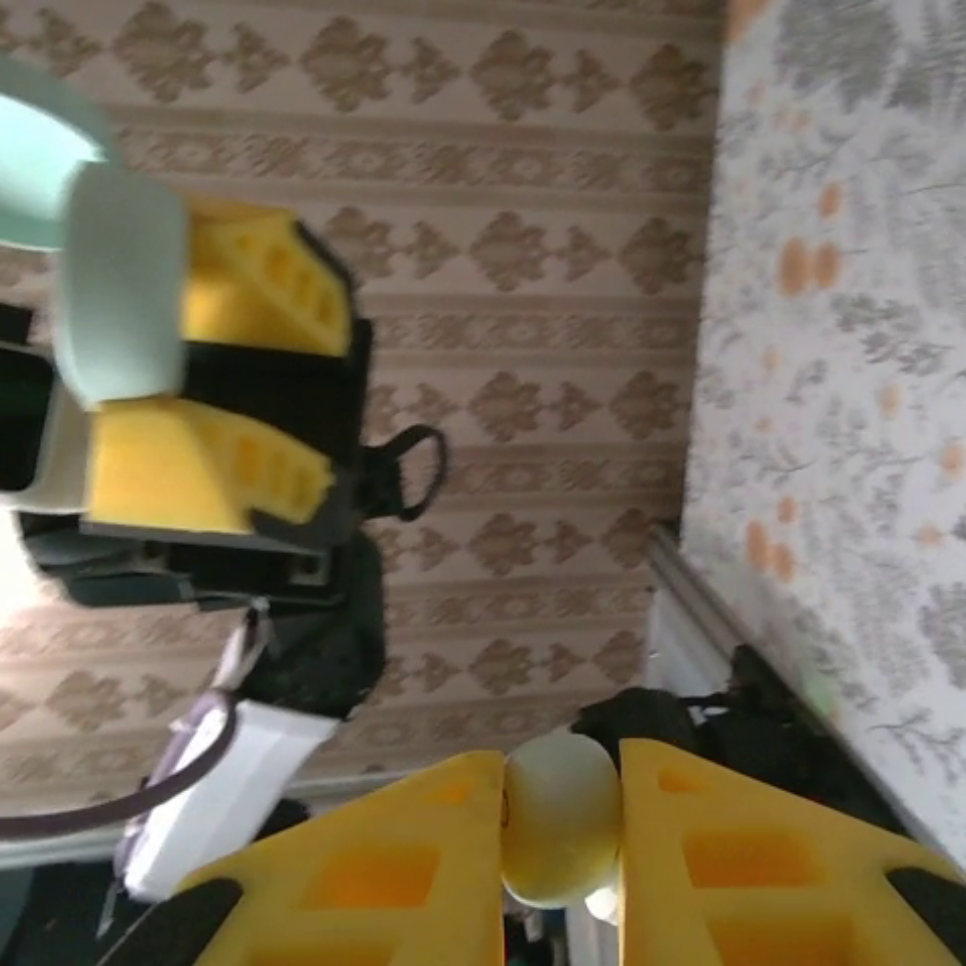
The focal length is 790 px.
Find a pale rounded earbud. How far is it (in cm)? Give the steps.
Position in the image: (563, 817)
Edge pixels: (561, 729), (561, 906)
Span in pixels = 906 - 729 = 177 px
Physical span: about 1.9 cm
Depth = focal length * physical span / span in pixels = 790 * 1.9 / 177 = 8.5 cm
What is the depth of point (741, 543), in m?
0.619
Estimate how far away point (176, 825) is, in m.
0.398
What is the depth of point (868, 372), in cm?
44.9
